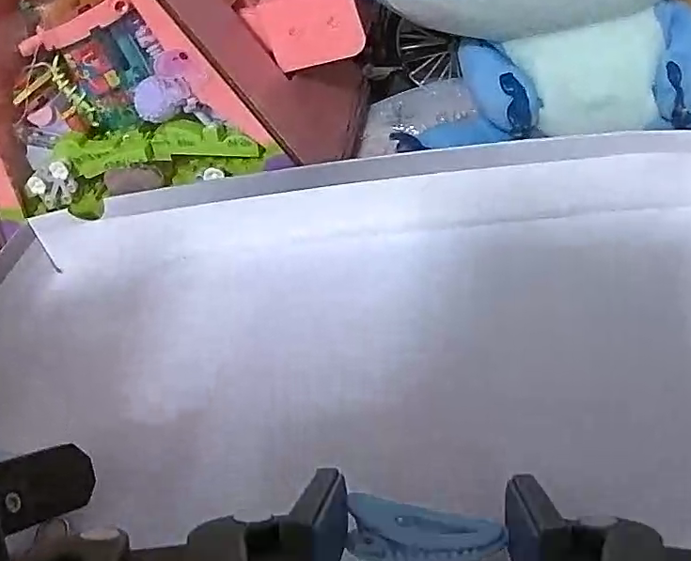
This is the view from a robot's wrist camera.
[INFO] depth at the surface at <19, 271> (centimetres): 30
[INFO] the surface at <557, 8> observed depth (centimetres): 22
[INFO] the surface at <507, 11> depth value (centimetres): 22
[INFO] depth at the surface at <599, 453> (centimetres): 17
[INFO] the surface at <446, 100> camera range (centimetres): 33
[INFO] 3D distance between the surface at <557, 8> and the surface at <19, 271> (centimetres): 25
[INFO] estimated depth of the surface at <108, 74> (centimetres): 28
